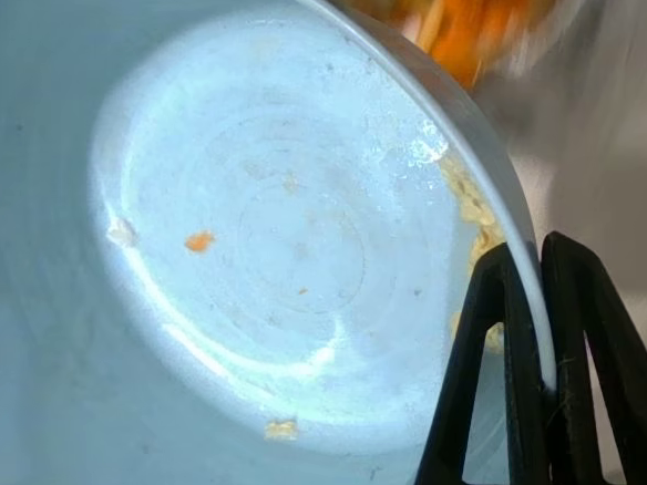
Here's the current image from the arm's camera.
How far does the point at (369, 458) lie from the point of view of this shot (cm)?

18.5cm

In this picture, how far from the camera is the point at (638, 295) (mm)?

517mm

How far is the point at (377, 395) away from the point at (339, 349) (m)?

0.015m

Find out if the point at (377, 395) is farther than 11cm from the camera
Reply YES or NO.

YES

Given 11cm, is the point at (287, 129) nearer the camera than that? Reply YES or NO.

NO

